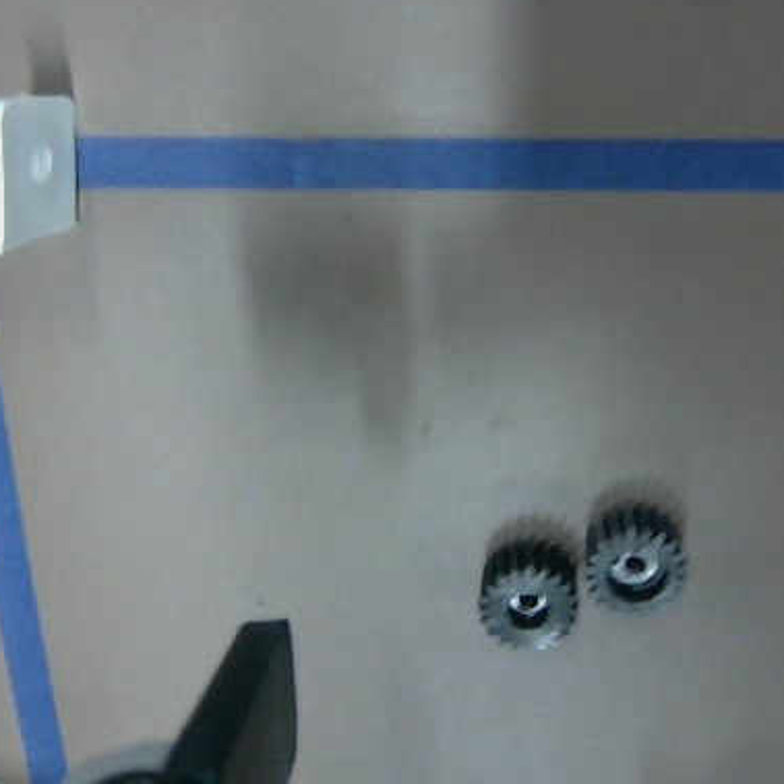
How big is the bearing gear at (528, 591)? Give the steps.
Physical span ≈ 2.4 cm
Endpoints: (528, 540), (528, 648)
Span in pixels = 648 − 540 = 108 px
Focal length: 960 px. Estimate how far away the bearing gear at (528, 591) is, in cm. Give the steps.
Distance from the camera = focal length × physical span ÷ span in pixels = 960 × 2.4 ÷ 108 = 21.3 cm
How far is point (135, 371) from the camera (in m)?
0.201
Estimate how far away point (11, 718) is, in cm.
23.2
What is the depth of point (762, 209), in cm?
18.7
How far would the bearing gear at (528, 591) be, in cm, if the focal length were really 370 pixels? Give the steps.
Distance from the camera = focal length × physical span ÷ span in pixels = 370 × 2.4 ÷ 108 = 8.2 cm
